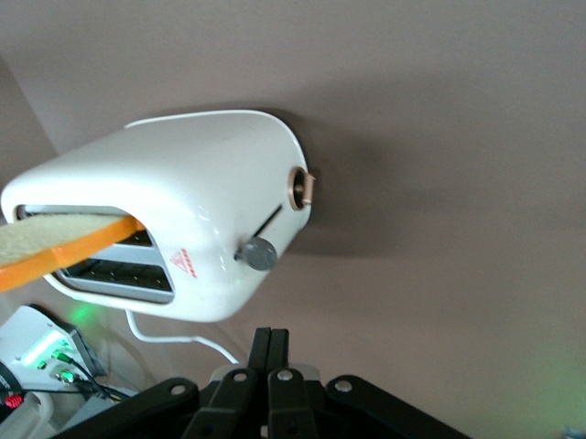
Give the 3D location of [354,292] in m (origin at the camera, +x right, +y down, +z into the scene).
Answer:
(0.067, 0.083, 0.407)

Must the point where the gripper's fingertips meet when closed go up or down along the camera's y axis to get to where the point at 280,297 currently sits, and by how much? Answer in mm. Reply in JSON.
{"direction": "down", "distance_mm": 47}

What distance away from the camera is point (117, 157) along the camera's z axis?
24.8 centimetres

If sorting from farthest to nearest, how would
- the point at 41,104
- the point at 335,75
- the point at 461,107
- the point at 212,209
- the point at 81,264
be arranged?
the point at 41,104 > the point at 81,264 > the point at 335,75 > the point at 461,107 > the point at 212,209

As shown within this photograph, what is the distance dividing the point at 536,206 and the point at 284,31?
0.254 m

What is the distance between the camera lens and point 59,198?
239 millimetres

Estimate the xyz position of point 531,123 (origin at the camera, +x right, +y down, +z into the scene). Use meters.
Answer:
(0.176, -0.072, 0.262)

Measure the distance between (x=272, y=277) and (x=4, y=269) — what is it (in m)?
0.294

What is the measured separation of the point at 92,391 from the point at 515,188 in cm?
93.4

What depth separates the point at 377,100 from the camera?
0.293m

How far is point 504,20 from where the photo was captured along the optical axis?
0.781 feet

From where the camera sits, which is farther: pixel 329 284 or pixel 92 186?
pixel 329 284

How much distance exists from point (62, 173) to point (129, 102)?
0.580 ft

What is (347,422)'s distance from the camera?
0.316ft

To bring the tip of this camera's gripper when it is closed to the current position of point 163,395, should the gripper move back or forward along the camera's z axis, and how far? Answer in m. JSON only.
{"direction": "back", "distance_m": 0.057}

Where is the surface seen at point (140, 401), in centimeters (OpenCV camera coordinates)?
(-4.3, 5.0, 9.5)

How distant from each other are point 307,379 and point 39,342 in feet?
2.957

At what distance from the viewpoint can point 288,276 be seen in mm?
431

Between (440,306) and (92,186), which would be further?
(440,306)

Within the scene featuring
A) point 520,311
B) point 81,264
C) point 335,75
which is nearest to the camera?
point 335,75

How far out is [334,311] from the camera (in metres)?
0.434

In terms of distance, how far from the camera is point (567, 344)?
13.48 inches

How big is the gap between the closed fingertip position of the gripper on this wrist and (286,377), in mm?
47

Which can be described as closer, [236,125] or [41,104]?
[236,125]

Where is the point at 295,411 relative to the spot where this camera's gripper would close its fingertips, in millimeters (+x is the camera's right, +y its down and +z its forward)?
(9, -6, -69)

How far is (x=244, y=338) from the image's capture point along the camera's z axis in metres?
0.531

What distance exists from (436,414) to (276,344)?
43.3 cm
